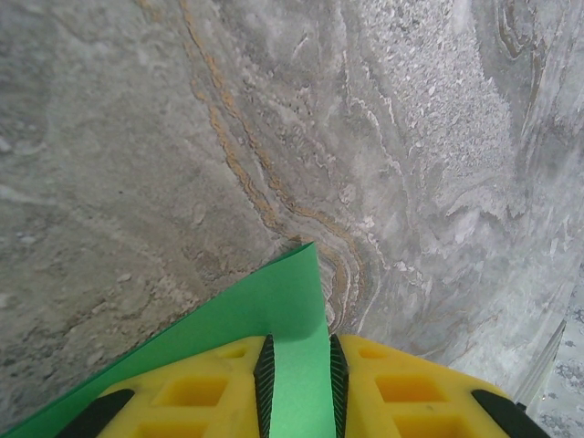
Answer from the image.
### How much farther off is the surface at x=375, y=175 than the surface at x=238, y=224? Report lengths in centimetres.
3.0 cm more distance.

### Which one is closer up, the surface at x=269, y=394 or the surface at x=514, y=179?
The surface at x=269, y=394 is nearer.

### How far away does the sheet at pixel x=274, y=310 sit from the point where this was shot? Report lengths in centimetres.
Roughly 9.1 cm.

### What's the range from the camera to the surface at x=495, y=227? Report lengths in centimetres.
It's roughly 19.9 cm from the lens.

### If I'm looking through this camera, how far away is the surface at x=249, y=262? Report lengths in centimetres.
Maybe 8.3 cm.

